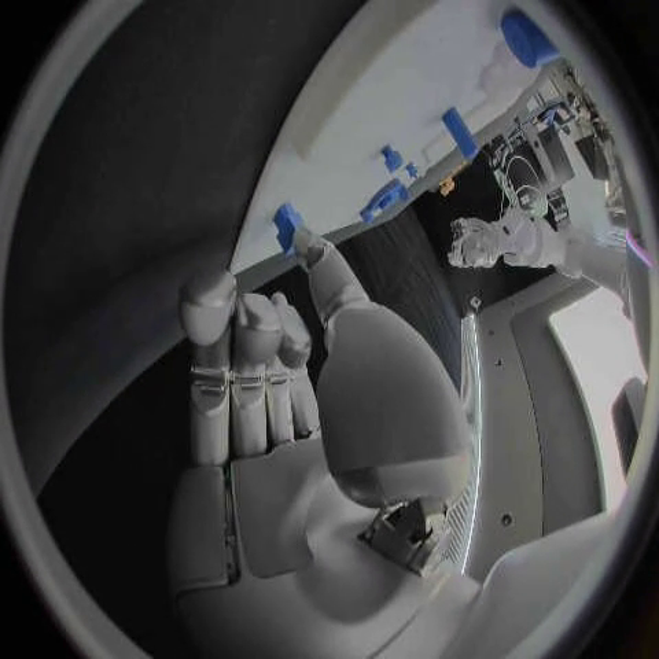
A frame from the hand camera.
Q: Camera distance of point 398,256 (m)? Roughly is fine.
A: Roughly 1.40 metres.
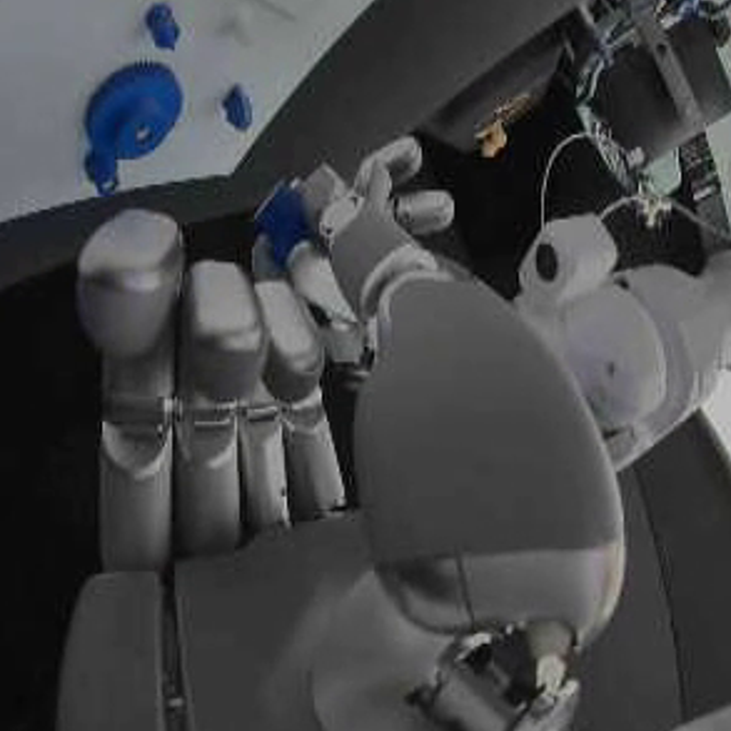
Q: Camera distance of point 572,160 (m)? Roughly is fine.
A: Roughly 1.97 metres.
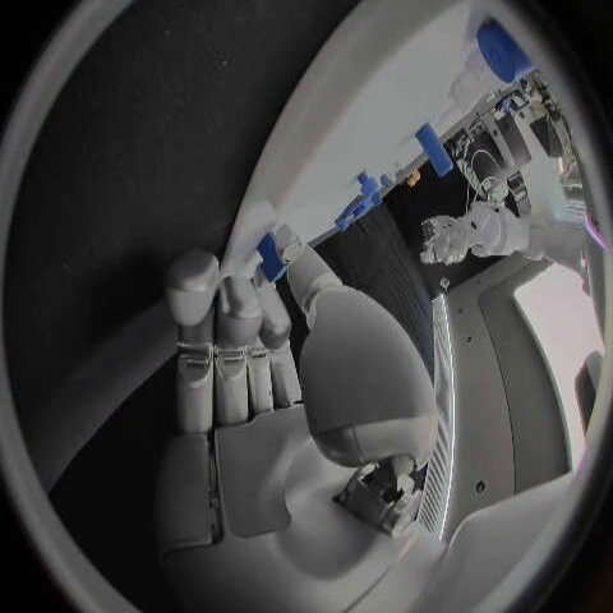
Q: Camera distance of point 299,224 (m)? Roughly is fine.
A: Roughly 0.16 metres.
